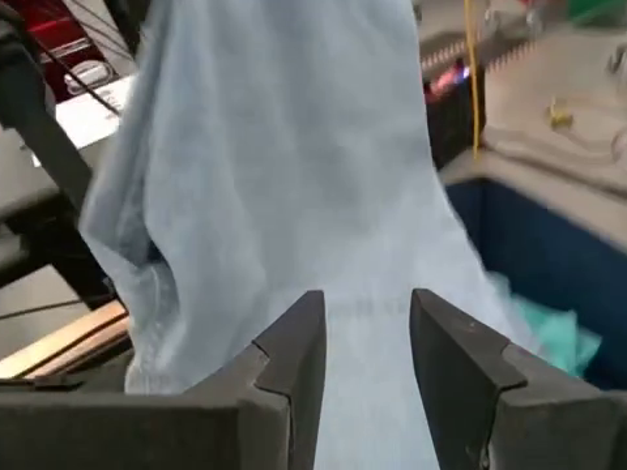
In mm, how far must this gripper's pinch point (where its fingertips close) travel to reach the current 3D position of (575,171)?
2197

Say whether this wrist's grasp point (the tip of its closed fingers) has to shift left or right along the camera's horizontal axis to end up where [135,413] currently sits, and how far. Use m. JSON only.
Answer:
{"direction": "left", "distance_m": 0.028}

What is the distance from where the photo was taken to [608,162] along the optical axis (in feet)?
6.27

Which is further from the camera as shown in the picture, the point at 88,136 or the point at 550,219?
the point at 88,136

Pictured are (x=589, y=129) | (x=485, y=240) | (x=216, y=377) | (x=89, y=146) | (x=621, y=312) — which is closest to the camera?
(x=216, y=377)

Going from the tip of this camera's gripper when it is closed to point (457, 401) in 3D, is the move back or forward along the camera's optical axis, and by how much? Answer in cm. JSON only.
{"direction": "back", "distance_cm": 3.9}

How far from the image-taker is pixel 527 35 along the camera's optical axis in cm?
330.4

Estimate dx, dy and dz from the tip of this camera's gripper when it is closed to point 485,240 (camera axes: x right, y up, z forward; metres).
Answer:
(0.201, 0.012, 0.410)

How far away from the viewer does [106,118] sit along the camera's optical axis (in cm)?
89.5

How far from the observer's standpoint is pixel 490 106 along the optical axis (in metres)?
2.59

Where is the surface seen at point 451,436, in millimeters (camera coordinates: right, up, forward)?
(24, -36, 73)

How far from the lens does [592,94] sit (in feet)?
7.86

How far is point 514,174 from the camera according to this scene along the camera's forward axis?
202.7 cm

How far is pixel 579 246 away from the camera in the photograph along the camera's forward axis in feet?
1.34

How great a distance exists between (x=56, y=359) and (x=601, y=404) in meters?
0.72

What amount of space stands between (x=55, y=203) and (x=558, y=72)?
302.0 centimetres

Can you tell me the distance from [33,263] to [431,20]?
14.039 feet

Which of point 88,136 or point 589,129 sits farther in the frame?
point 589,129

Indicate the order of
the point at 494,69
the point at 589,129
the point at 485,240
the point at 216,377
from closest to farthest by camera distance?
the point at 216,377
the point at 485,240
the point at 589,129
the point at 494,69

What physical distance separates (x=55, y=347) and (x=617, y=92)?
2.90m

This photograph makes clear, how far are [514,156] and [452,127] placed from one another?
35.3 centimetres

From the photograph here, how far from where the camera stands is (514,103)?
2.54 meters

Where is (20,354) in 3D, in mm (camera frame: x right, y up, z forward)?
(-445, -182, 642)

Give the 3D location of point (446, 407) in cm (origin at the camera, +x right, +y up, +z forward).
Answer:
(2.4, -3.1, 7.6)

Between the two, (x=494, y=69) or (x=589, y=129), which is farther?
(x=494, y=69)

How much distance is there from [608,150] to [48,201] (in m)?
2.28

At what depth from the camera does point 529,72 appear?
110.91 inches
